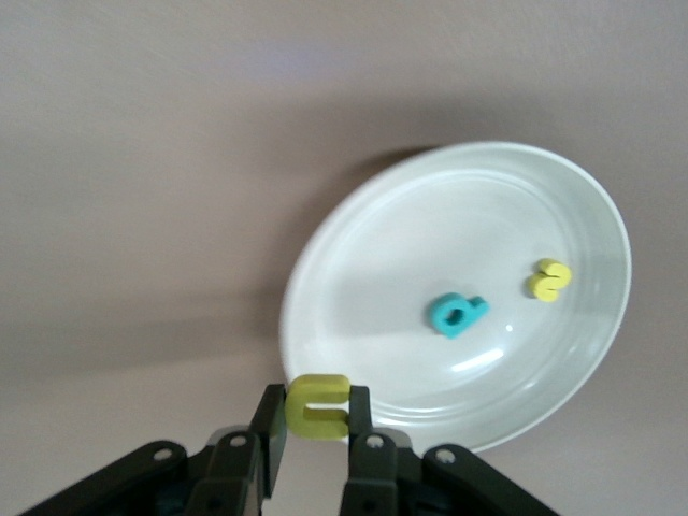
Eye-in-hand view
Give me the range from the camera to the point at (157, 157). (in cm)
19.5
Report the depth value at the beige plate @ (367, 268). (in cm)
23.0
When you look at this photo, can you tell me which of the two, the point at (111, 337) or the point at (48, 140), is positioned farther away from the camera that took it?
point at (111, 337)
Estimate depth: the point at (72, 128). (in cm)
18.5
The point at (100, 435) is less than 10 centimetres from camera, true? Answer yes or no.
No.
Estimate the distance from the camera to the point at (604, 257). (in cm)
23.7
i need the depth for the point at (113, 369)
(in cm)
23.4
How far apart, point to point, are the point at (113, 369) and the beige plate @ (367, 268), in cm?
15.5
